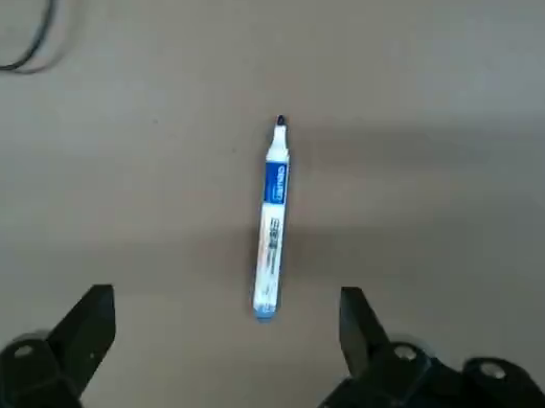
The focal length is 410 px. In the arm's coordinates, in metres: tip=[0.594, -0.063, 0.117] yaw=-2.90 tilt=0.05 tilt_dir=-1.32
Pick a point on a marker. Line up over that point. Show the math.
Marker: pixel (270, 221)
Spot straight below the gripper: (241, 223)
Gap right in the image ~ 0.019 m
Gap up in the image ~ 0.003 m
Image right, in the arm's axes = (cos(yaw), sin(yaw)) = (cos(-2.90), sin(-2.90)) = (-0.971, -0.239)
Image up, in the arm's axes = (-sin(yaw), cos(yaw)) = (0.239, -0.971)
Move = gap right * image right + gap up * image up = 0.019 * (-0.971, -0.239) + 0.003 * (0.239, -0.971) = (-0.018, -0.007) m
New position = tip + move = (0.594, -0.063) + (-0.018, -0.007) = (0.576, -0.070) m
Distance to move = sqrt((-0.018)**2 + (-0.007)**2) = 0.019 m
Lined up to begin with (within 0.02 m)? 0.019 < 0.02, so yes
